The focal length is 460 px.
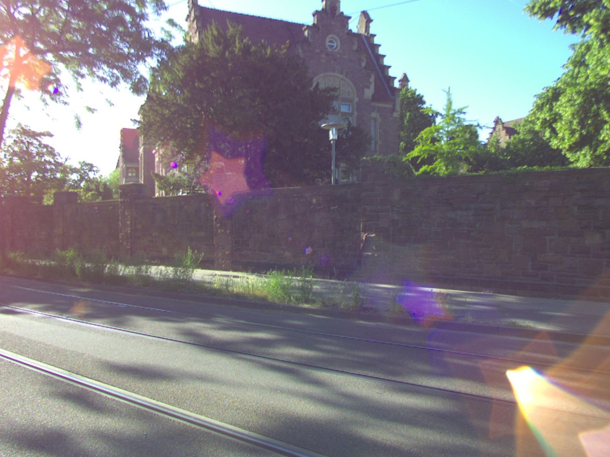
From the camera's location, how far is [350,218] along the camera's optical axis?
11.1m

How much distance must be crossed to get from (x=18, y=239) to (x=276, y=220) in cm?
1530

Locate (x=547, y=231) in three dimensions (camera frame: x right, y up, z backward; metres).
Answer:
(4.42, -0.04, -8.91)

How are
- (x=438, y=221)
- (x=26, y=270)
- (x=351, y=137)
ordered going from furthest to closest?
(x=351, y=137) → (x=26, y=270) → (x=438, y=221)

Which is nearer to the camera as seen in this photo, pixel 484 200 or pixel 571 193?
pixel 571 193

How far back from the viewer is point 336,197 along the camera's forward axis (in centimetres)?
1125

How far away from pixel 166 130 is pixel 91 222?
4.74 metres

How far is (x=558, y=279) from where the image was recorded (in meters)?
8.78

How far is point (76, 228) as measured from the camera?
17.8m

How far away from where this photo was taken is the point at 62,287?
11.3 meters

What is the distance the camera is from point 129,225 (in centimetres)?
1570

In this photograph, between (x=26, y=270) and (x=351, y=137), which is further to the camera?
(x=351, y=137)

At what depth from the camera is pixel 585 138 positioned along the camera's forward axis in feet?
52.4

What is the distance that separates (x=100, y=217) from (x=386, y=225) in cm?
1148

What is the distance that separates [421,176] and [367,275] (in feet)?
8.15

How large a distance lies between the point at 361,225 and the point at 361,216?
20 cm

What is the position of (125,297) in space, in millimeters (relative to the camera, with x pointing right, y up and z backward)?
(-3953, -1482, -9835)

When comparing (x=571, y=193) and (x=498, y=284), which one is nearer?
(x=571, y=193)

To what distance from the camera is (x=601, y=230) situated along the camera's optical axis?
8457 mm

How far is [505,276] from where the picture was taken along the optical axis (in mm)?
9245

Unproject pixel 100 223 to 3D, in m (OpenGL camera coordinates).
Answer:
(-7.74, 0.18, -16.77)

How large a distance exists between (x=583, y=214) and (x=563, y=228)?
39 centimetres

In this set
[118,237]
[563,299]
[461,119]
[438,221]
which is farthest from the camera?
[461,119]
